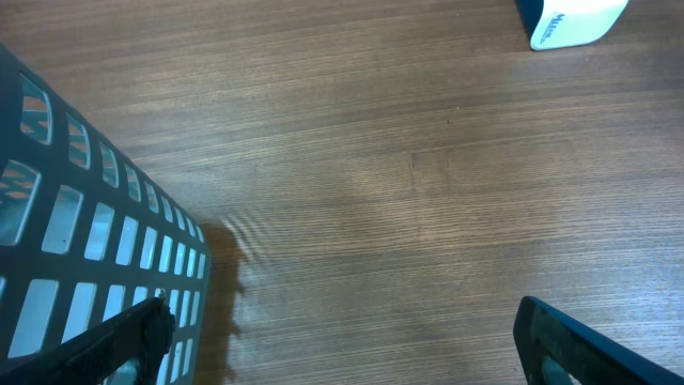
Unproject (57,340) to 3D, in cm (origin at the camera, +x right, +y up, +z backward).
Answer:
(-11.4, -5.9, -13.7)

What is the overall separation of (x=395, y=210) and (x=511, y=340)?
157mm

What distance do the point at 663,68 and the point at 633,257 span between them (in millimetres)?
226

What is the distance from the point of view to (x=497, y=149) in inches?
14.41

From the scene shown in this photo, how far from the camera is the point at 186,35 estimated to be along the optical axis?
43.6cm

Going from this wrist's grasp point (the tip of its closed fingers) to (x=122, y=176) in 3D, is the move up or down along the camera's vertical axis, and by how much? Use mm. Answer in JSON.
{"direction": "up", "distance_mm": 42}

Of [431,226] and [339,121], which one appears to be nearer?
[431,226]

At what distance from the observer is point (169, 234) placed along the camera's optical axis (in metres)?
0.234

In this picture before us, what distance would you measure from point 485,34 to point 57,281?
1.498ft

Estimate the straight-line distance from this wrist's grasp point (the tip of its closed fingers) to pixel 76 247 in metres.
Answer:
0.124

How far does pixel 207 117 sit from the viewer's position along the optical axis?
1.302ft

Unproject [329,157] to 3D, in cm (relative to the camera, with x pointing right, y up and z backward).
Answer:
(-1.4, 3.8, -37.3)

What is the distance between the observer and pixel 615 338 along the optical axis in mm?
305

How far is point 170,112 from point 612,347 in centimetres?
43.8

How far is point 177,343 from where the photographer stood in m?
0.250

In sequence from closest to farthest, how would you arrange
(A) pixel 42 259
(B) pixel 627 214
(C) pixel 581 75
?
1. (A) pixel 42 259
2. (B) pixel 627 214
3. (C) pixel 581 75

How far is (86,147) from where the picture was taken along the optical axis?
15.5 centimetres

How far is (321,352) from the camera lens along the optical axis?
0.314 meters

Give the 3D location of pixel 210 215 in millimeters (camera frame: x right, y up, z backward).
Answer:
(-138, -23, -360)

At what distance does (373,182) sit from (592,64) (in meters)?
0.290

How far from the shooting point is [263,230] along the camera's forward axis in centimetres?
35.2

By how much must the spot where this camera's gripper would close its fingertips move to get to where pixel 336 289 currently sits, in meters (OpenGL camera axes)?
(-0.006, -0.057, -0.235)

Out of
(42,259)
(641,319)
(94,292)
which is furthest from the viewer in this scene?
(641,319)

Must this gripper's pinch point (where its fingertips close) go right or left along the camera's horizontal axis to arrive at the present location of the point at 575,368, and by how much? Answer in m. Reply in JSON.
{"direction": "right", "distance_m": 0.049}

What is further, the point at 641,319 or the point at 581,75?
the point at 581,75

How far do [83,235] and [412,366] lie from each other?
0.271 metres
